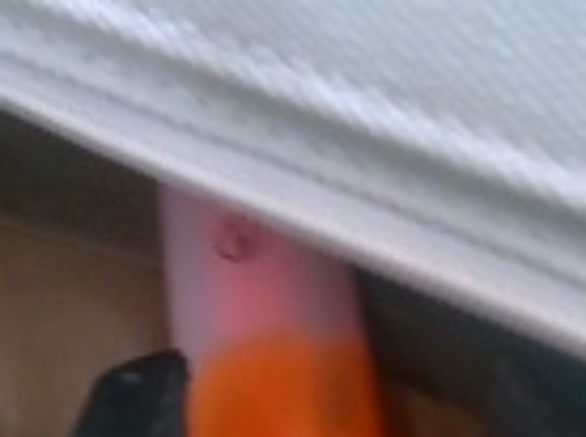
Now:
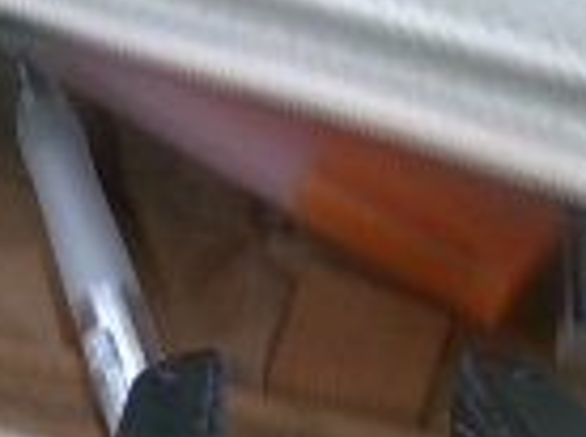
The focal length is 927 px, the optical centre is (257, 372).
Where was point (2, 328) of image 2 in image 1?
out of view
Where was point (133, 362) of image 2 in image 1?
out of view
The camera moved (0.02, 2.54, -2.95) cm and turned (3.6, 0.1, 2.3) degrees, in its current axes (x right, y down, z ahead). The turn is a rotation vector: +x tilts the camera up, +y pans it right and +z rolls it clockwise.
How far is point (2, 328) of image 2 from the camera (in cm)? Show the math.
Same point in image 1: out of view, so can't triangulate
Depth ≈ 16.6 cm
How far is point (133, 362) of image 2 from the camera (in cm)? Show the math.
Same point in image 1: out of view, so can't triangulate
Depth ≈ 15.0 cm
